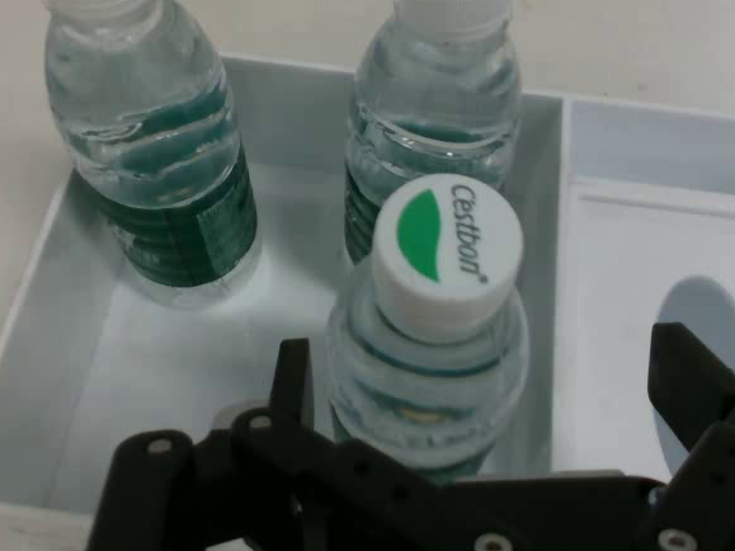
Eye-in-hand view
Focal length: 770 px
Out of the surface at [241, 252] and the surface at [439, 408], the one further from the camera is the surface at [241, 252].
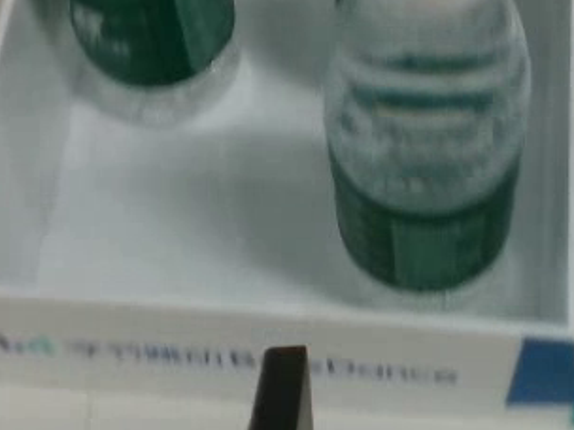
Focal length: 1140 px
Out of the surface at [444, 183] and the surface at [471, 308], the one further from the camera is the surface at [471, 308].
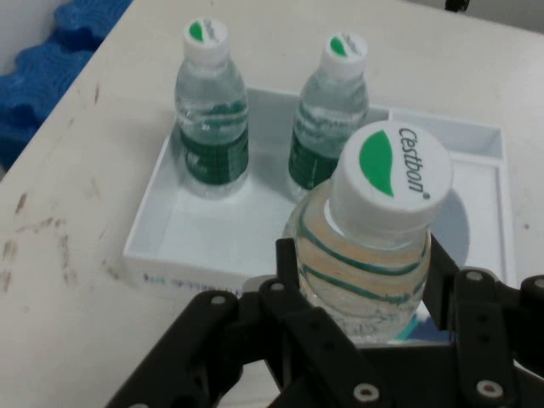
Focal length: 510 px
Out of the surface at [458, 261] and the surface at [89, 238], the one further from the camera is the surface at [89, 238].
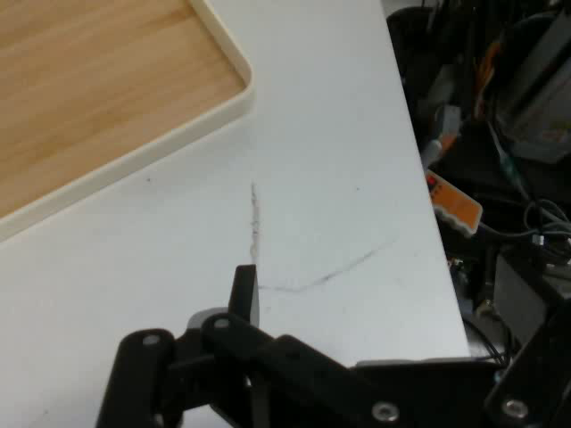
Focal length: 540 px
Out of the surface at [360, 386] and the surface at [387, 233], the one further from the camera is the surface at [387, 233].
